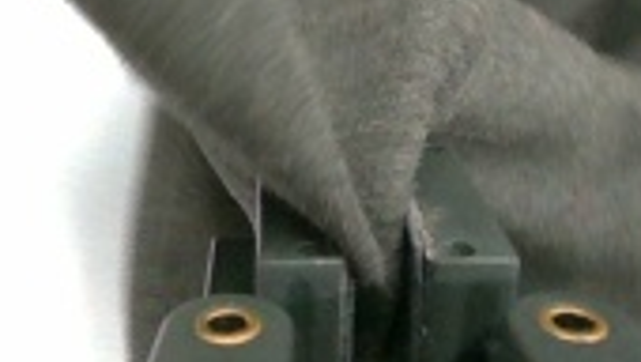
The distance from the camera to the spot at pixel (405, 299) comes out to 8.7 cm.
The distance from the camera to the spot at pixel (292, 197) comes out to 9.0 cm.
The distance from the camera to the spot at pixel (439, 231) comes out to 8.4 cm.
The distance from the camera to the spot at pixel (65, 156) comes out to 25.6 cm.
The distance from the camera to the spot at pixel (386, 190) comes out to 9.2 cm.
The distance from the camera to the spot at pixel (13, 47) comes out to 26.0 cm.
